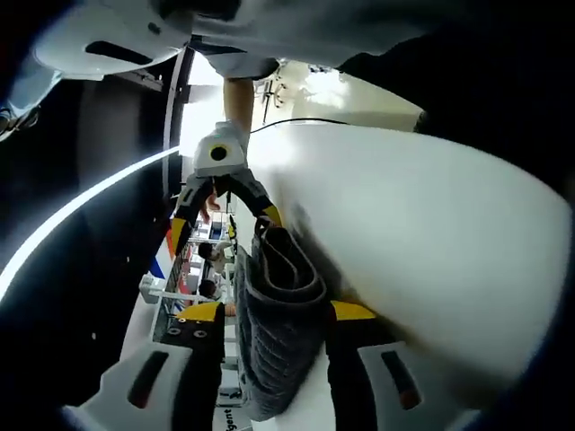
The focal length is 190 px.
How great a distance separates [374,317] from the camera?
77 mm

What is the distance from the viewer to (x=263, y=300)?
0.109 metres

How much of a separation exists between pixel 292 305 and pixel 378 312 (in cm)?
5.2

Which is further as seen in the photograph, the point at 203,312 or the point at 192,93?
the point at 192,93

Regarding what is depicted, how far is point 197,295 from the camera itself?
7.552 ft

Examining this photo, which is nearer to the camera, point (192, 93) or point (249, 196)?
point (249, 196)

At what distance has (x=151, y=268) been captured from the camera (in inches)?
128.67

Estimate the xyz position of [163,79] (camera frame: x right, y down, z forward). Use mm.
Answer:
(-2750, -3166, 2836)

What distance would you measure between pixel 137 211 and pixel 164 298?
2.042m

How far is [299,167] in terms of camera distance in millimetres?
196

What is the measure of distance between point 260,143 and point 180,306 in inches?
126.33

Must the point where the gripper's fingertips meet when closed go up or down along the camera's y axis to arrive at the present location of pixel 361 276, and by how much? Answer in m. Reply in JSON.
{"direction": "up", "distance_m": 0.019}

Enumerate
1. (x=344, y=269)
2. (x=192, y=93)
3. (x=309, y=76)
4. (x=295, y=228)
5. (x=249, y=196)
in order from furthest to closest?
(x=192, y=93) > (x=309, y=76) > (x=249, y=196) > (x=295, y=228) > (x=344, y=269)

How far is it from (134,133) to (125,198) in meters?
1.314

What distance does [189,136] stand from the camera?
16.928 ft

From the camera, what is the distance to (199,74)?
150.09 inches

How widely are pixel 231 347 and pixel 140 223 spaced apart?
3.115m

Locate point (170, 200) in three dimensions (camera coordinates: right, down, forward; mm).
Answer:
(-3430, -497, 5075)

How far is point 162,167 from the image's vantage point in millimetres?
4425

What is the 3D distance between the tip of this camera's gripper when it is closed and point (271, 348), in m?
0.046

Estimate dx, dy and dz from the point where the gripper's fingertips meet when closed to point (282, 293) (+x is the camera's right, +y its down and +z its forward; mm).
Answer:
(3, -2, -11)

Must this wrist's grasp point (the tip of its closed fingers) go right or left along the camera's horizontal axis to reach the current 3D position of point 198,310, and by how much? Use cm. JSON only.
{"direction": "left", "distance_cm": 4.7}

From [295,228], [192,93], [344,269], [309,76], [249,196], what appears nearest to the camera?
[344,269]

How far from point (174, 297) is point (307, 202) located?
2752mm

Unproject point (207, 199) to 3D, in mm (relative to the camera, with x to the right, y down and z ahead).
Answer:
(-126, -29, 301)

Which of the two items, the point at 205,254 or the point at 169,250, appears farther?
the point at 169,250

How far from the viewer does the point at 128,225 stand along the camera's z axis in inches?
107.35
